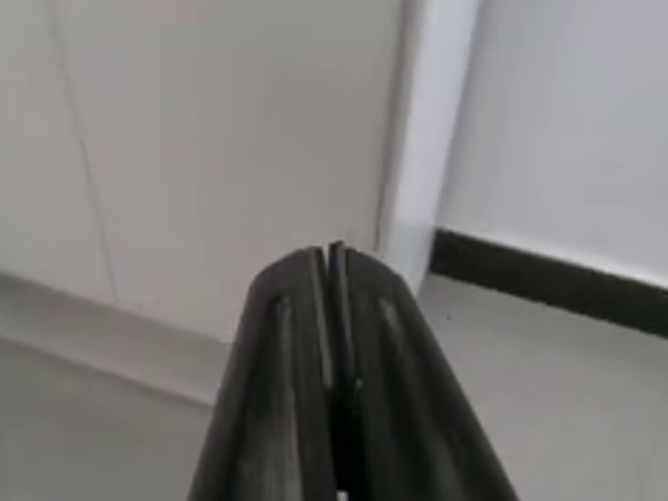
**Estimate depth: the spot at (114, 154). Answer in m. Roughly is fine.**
About 0.88 m.

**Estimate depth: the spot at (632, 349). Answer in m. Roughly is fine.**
About 1.18 m.

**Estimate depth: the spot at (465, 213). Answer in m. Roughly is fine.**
About 1.28 m.

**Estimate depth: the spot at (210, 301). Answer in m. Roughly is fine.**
About 1.00 m.

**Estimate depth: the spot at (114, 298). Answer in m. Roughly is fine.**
About 1.09 m.

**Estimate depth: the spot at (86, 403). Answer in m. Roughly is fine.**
About 1.08 m.

